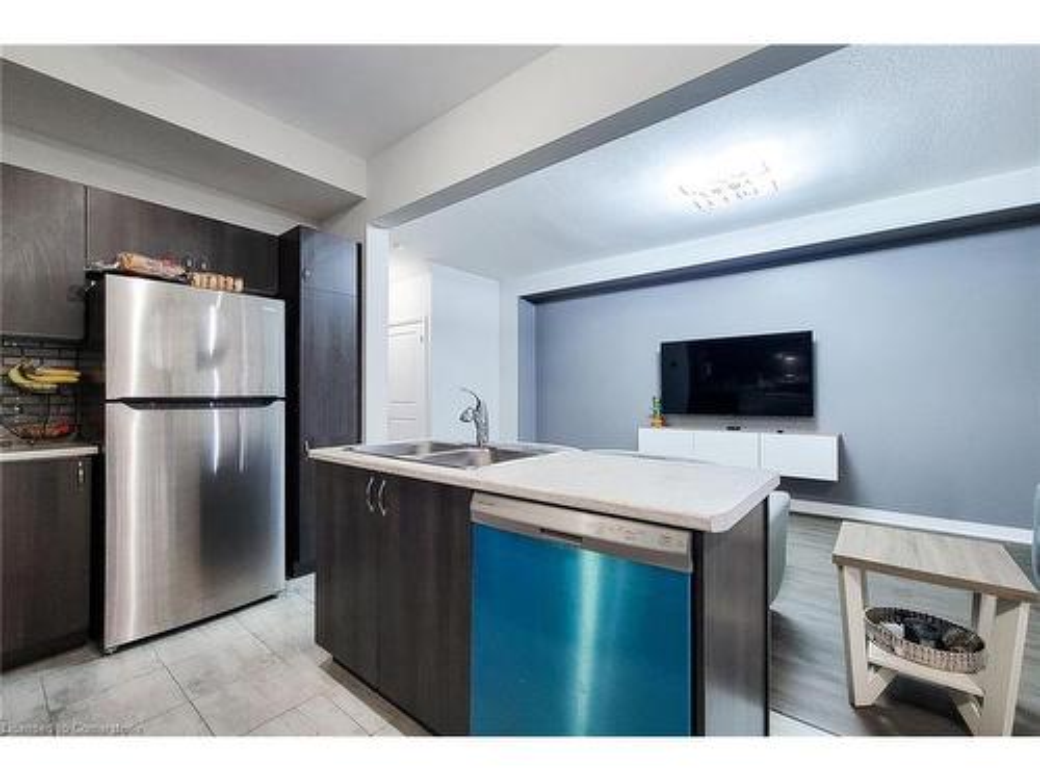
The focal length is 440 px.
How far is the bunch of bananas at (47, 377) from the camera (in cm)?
193.5
